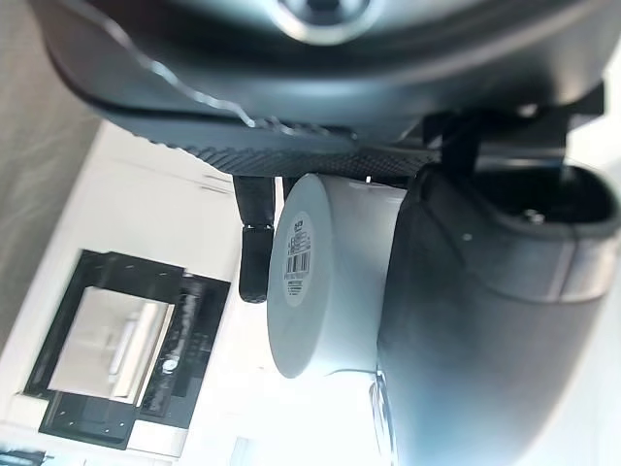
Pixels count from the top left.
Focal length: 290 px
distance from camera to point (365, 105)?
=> 0.047 m from the camera.
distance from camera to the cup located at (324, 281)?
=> 0.070 m from the camera.
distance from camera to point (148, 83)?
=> 0.046 m from the camera.
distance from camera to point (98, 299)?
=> 0.873 m from the camera.
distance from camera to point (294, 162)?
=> 0.085 m from the camera.
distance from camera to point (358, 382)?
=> 0.070 m from the camera.
